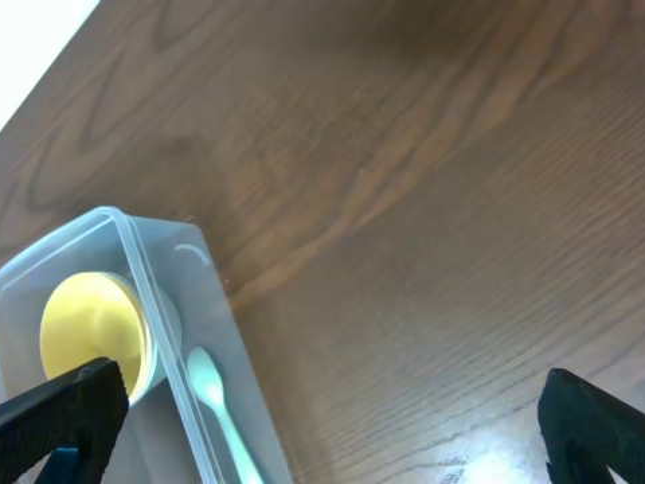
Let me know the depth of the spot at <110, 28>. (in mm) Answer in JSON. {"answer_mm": 436}
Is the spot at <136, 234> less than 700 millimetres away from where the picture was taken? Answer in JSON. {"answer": true}
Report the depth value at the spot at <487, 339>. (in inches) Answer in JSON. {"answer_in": 11.6}
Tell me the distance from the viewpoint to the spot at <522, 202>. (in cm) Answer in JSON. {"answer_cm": 28.6}
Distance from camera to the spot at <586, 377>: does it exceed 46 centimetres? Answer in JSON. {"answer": false}
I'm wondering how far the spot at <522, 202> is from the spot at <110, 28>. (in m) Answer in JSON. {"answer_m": 0.420}
